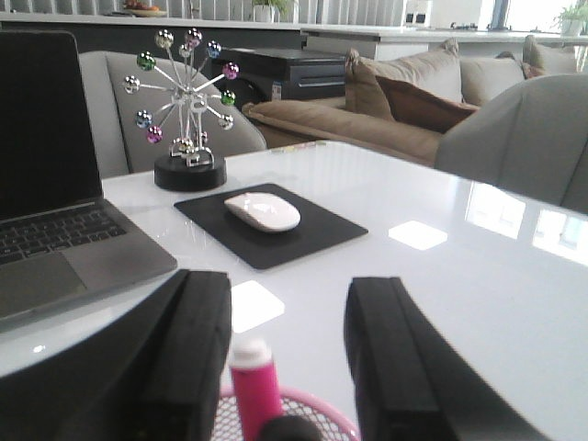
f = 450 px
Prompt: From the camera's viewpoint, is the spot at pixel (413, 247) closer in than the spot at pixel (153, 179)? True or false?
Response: true

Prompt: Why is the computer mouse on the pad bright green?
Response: The computer mouse on the pad is not bright green; it is white.

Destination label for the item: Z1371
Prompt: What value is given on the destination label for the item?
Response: The destination label gives the value Z1371.

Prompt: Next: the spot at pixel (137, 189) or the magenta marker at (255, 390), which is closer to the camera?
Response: the magenta marker at (255, 390)

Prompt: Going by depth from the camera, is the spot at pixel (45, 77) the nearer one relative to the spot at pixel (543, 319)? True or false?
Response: false

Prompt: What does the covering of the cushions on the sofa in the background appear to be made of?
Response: Fabric

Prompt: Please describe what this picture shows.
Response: A dark gripper is positioned over a white table holding an open laptop, a pale mouse on a black pad and an ornament with colorful shiny balls, with sofas and cushions in the background.

